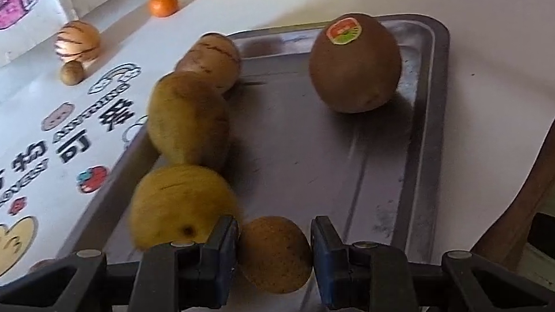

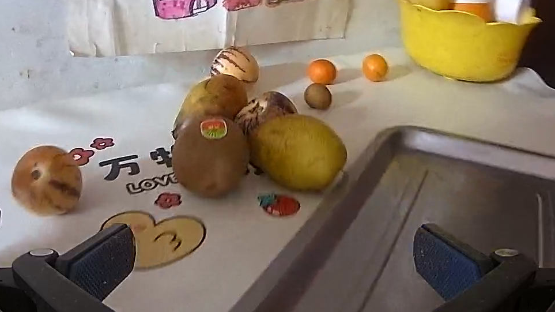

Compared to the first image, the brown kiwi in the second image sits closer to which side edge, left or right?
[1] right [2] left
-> [2] left
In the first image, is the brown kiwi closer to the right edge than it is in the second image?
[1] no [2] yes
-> [2] yes
